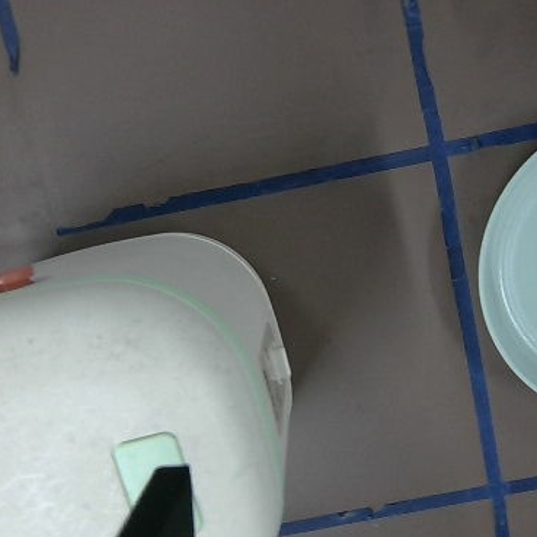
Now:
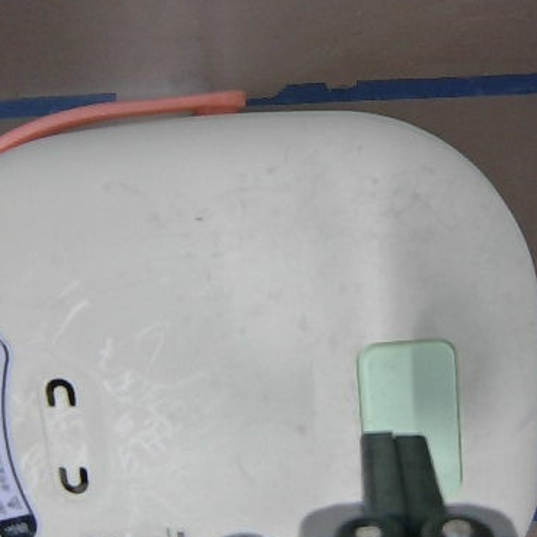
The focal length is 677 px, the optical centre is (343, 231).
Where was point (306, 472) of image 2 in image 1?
[96, 533]
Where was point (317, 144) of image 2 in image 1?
[60, 317]
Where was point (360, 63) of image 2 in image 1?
[167, 184]
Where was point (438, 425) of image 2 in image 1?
hidden
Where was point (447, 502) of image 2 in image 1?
[194, 536]
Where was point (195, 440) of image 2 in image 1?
[18, 525]
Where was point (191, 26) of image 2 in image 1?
[28, 177]
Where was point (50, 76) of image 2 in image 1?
out of view
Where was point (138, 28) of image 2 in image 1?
out of view
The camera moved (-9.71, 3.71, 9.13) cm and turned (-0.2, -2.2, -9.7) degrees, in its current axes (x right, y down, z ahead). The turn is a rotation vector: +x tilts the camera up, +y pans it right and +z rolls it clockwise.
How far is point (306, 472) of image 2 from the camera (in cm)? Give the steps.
Match in image 1: (96, 533)
Lens distortion: small
With the camera's turn undone = (96, 533) rotated by (0.2, 2.2, 9.7) degrees = (79, 483)
Parallax in x = 79 - 306 = -227 px
Pixels from centre = 79 - 343 = -264 px
Depth = (focal length * move right - pixels from centre * move ahead) / parallax = (677 * (-9.71) - (-264) * 9.13) / (-227) = (-6573.67 - (-2410.32)) / (-227) = -4163.35 / (-227) = 18.3 cm
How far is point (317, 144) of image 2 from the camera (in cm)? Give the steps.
Match in image 1: (60, 317)
Lens distortion: small
With the camera's turn undone = (60, 317) rotated by (0.2, 2.2, 9.7) degrees = (80, 267)
Parallax in x = 80 - 317 = -237 px
Pixels from centre = 80 - 343 = -263 px
Depth = (focal length * move right - pixels from centre * move ahead) / parallax = (677 * (-9.71) - (-263) * 9.13) / (-237) = (-6573.67 - (-2401.19)) / (-237) = -4172.48 / (-237) = 17.6 cm
